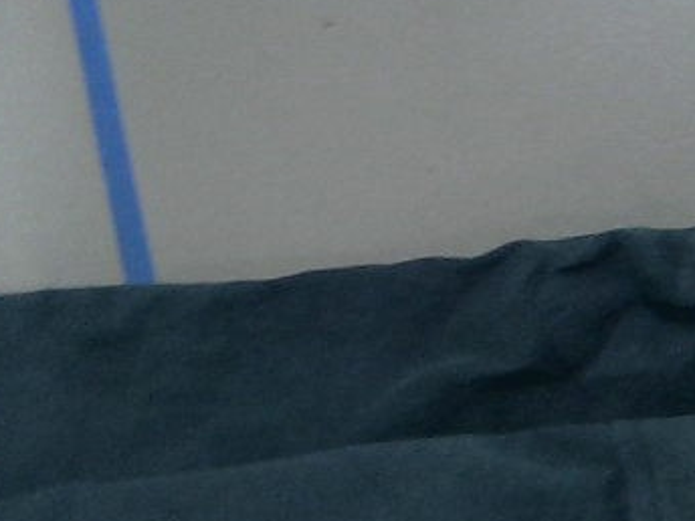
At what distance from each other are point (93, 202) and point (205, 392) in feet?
0.231

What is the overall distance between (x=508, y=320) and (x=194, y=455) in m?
0.091

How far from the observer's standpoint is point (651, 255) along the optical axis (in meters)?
0.215

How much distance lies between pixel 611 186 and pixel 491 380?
2.19 inches

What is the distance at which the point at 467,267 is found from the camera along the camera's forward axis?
0.230 meters

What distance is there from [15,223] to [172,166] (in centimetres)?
5.6

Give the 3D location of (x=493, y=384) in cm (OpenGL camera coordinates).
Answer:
(3.5, -3.0, -22.3)

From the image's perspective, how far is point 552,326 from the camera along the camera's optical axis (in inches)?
8.69

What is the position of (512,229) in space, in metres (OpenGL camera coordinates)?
(0.041, 0.008, -0.234)

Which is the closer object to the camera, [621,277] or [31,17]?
[621,277]

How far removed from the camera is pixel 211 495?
245 millimetres

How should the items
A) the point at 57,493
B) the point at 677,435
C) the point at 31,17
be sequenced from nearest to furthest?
the point at 677,435 → the point at 57,493 → the point at 31,17

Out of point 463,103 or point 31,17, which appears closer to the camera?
point 463,103

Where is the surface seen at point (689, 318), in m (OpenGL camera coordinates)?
(0.078, -0.013, -0.211)

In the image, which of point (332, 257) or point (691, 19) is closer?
point (691, 19)

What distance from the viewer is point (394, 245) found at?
0.244 metres

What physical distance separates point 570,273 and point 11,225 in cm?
16.9

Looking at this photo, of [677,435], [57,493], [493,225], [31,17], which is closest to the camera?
[677,435]

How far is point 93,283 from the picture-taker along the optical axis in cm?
27.5

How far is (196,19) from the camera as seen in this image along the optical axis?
271 mm

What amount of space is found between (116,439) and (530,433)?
11.2cm

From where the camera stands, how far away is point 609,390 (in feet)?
0.708

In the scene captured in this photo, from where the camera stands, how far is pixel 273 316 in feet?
0.790
